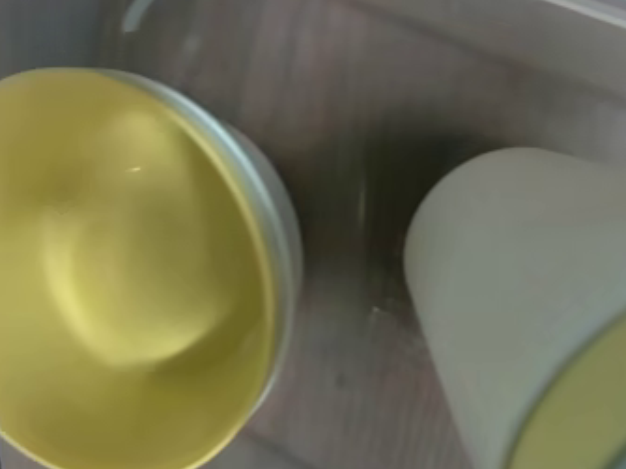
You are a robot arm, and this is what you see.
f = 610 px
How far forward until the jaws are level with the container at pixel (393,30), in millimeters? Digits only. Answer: 123
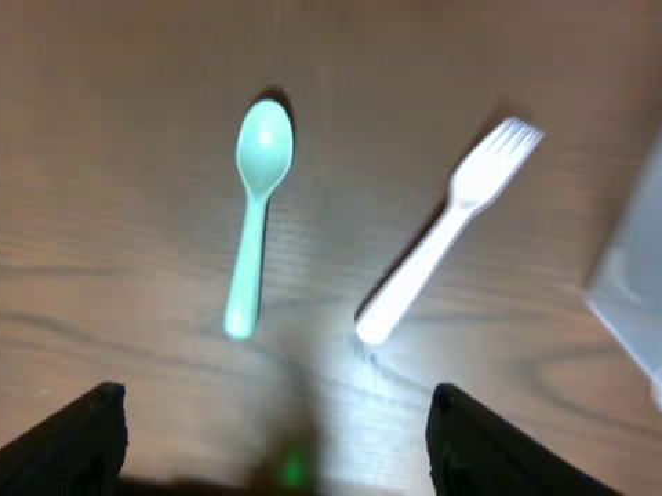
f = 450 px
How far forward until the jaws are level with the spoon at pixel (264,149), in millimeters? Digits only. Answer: 185
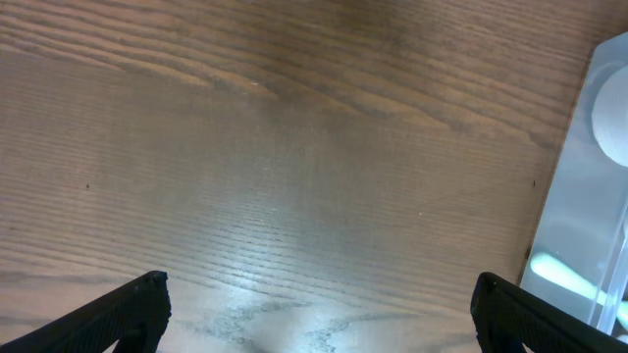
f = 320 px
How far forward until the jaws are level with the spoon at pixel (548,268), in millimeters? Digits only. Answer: 173
